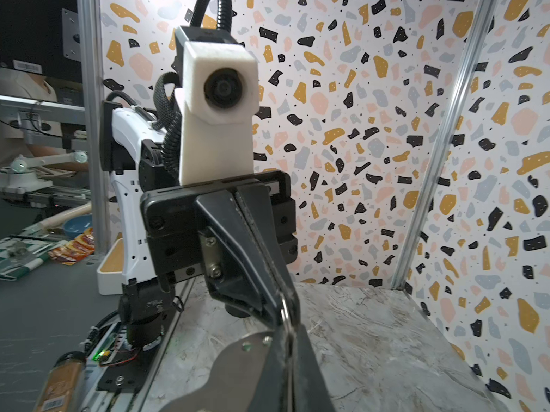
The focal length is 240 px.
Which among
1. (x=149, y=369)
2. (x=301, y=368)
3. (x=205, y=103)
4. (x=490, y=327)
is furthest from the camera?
(x=490, y=327)

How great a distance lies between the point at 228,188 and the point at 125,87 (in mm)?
709

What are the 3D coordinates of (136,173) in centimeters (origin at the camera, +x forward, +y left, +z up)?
(45.2, 25.0, 5.6)

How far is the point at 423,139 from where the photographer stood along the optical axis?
749mm

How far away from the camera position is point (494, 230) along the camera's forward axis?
0.563 metres

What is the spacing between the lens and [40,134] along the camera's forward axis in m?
0.753

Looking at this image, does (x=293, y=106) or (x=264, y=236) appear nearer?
(x=264, y=236)

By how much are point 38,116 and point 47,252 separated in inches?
14.60

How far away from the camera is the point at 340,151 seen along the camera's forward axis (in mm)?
757

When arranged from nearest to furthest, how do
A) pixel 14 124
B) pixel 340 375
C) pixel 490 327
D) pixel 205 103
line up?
pixel 205 103
pixel 340 375
pixel 490 327
pixel 14 124

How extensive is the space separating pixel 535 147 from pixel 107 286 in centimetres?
105.0

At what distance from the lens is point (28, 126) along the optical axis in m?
0.735

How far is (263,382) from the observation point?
2.64 inches

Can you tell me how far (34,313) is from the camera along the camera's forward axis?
0.550m

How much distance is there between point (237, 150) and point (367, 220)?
2.483 feet

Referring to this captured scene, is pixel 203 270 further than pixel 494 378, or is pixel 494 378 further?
pixel 494 378

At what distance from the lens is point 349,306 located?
0.716 m

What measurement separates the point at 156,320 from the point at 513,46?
1.043 metres

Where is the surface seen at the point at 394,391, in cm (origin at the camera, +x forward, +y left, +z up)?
(48.7, -25.2, -36.3)

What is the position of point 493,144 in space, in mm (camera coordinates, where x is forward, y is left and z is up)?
(590, -582, 153)

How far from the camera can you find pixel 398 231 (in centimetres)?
83.5

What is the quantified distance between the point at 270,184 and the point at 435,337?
0.747 m

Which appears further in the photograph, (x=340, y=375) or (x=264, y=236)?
(x=340, y=375)
